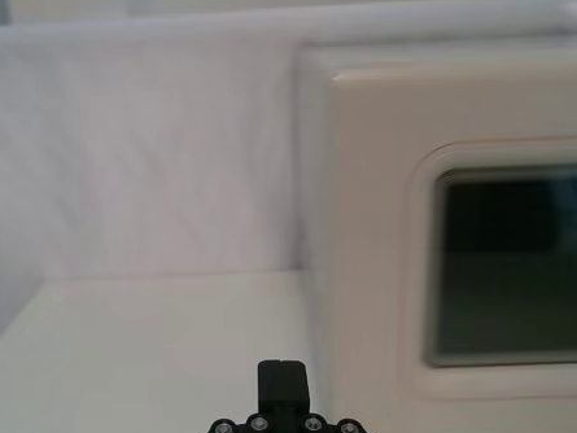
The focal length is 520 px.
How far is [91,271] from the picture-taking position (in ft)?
1.961

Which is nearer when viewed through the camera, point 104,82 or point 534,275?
point 534,275

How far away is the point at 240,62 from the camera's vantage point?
52.6cm

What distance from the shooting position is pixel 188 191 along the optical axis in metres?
0.571

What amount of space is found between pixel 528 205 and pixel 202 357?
11.60 inches

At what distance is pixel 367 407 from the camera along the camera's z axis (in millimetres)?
324

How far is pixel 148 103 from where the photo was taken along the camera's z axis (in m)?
0.534

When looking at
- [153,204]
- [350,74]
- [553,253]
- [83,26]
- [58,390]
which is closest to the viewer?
[350,74]

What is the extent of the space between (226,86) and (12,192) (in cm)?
27.1

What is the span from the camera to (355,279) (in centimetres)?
29.2

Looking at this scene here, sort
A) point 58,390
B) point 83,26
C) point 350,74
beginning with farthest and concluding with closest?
point 83,26 > point 58,390 > point 350,74

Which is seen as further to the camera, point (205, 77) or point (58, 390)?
point (205, 77)

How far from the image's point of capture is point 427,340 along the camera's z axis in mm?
310

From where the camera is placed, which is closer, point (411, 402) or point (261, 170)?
point (411, 402)

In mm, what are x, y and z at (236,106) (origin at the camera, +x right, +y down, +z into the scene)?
(-56, -117, 542)

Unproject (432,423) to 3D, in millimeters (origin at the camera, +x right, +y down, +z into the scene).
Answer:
(88, 128, 330)

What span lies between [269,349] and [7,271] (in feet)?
1.137

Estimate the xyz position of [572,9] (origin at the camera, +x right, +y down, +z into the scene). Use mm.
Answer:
(289, -211, 532)

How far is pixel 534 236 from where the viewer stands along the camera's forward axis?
0.956 feet

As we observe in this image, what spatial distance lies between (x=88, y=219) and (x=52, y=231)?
1.82 inches

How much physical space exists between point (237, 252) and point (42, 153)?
24.5 centimetres

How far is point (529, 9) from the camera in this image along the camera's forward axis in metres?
0.532

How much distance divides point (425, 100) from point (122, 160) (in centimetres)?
39.0
